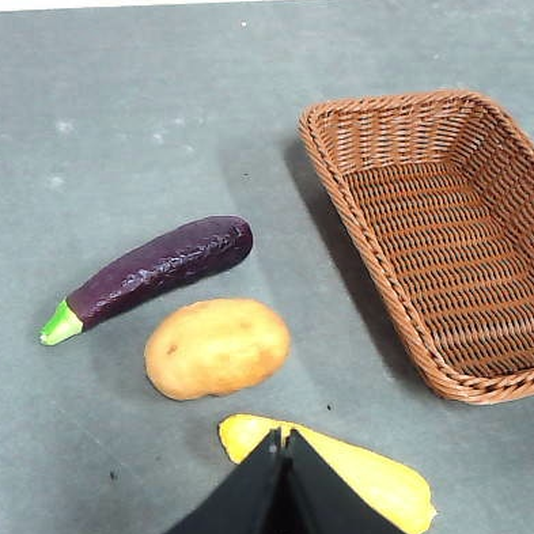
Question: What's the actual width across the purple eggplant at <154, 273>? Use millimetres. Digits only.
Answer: 37

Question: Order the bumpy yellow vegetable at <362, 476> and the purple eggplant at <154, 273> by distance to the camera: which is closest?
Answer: bumpy yellow vegetable

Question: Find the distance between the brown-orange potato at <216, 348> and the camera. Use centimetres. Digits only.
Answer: 38

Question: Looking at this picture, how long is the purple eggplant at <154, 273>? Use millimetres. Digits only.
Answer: 158

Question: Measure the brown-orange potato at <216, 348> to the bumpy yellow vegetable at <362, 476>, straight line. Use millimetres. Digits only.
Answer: 115

